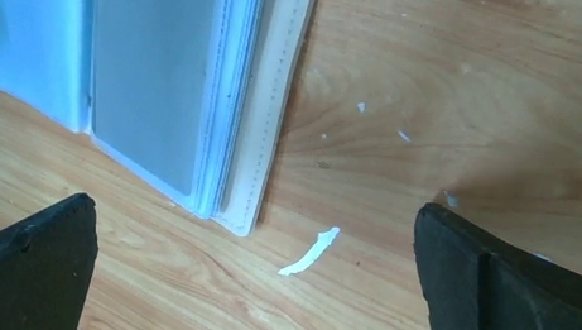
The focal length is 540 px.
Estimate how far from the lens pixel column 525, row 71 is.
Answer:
0.126 m
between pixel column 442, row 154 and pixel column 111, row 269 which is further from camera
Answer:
pixel column 111, row 269
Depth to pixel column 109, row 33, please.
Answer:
0.179 m
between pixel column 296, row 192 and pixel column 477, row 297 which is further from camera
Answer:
pixel column 296, row 192
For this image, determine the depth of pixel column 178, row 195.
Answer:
0.186 m
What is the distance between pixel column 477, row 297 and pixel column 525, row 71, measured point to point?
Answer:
0.055 m
